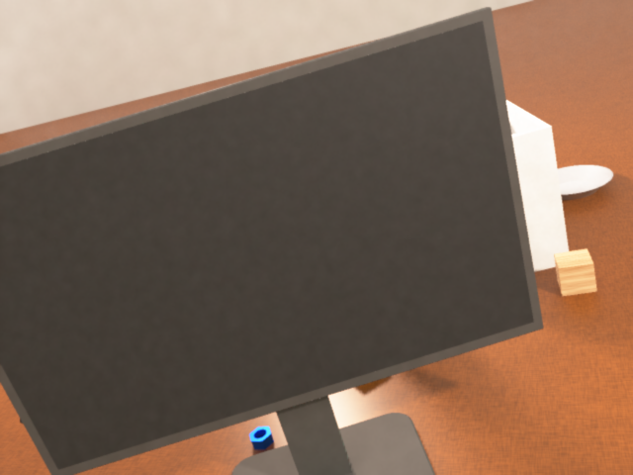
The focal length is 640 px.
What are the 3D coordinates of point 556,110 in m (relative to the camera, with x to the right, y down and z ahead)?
(0.650, -0.344, 1.733)

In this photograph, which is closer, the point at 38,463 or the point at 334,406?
the point at 334,406

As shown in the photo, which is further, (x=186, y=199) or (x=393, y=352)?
(x=393, y=352)

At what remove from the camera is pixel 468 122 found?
0.562 m

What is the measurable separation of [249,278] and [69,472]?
274mm

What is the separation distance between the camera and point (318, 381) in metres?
0.635

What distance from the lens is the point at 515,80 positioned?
7.126ft

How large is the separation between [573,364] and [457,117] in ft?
1.248

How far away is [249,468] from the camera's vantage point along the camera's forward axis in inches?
29.24

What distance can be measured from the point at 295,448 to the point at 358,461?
0.262 ft

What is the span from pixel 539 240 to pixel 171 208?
62.4cm

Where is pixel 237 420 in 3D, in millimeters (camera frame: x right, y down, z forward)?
(-79, 182, 640)

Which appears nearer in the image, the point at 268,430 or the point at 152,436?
the point at 152,436

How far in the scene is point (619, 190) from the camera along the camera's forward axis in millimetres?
1171

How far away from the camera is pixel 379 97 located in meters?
0.545

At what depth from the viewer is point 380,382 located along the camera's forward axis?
841 millimetres

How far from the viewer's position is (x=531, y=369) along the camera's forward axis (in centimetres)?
78.2

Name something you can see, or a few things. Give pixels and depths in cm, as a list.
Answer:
- nut [261, 437]: 78.2 cm
- plate [582, 180]: 124.8 cm
- cube [575, 272]: 88.9 cm
